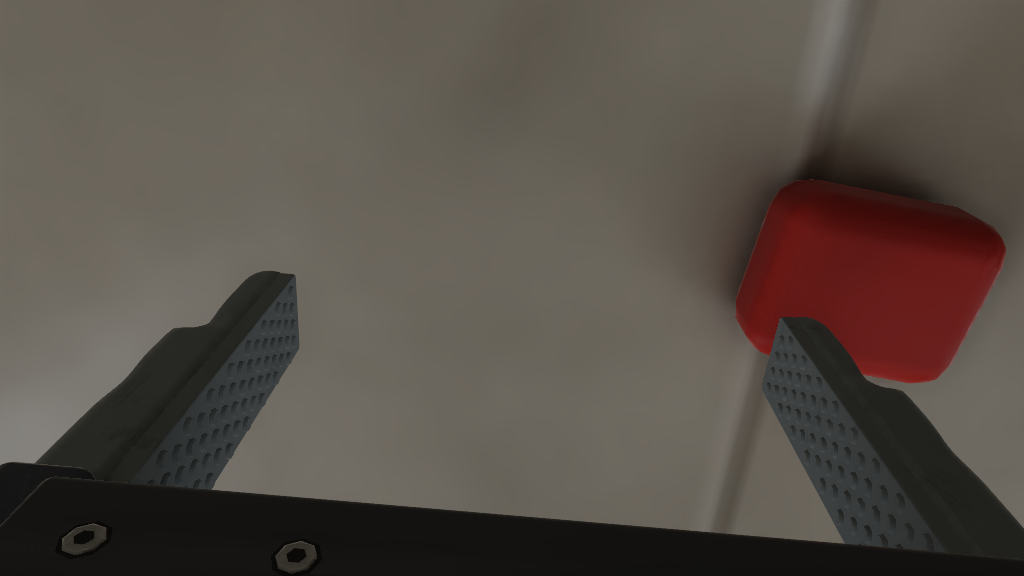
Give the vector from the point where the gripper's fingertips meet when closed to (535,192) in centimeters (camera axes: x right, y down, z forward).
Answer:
(0.2, -3.9, 4.1)

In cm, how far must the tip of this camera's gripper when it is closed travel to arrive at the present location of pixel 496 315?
6.0

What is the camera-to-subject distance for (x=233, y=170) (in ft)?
0.674

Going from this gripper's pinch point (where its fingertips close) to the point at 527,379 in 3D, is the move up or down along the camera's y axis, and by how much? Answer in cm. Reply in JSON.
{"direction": "down", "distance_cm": 2.0}

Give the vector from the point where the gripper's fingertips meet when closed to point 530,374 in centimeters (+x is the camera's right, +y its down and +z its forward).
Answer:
(0.1, 1.8, 6.7)

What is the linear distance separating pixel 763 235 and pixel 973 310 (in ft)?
0.186

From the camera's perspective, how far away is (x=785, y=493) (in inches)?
9.75

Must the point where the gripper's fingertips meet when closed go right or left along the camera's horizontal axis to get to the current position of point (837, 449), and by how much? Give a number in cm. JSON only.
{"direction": "right", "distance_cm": 5.4}

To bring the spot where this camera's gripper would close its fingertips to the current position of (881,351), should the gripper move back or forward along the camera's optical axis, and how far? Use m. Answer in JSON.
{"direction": "forward", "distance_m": 0.025}

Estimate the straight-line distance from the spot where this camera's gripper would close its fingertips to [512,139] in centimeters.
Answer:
6.4

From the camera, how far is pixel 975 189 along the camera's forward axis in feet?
0.656

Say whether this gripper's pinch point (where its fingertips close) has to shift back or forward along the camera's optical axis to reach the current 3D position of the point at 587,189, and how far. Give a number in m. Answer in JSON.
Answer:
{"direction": "forward", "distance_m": 0.041}

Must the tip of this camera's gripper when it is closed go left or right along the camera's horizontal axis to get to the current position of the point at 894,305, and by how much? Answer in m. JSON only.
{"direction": "right", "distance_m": 0.096}

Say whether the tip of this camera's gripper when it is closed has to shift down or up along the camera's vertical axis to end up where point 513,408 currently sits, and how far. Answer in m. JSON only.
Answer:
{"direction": "down", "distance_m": 0.031}

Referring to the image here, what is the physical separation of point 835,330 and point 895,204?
36 mm

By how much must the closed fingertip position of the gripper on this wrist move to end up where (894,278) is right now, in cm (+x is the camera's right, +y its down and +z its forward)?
(9.4, -1.3, 1.7)

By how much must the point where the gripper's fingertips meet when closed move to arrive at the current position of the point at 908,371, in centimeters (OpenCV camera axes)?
(10.4, 1.3, 2.9)

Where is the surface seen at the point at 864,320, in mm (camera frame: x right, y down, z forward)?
(94, 9, 185)

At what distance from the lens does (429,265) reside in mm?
216

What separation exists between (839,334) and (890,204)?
0.119 feet
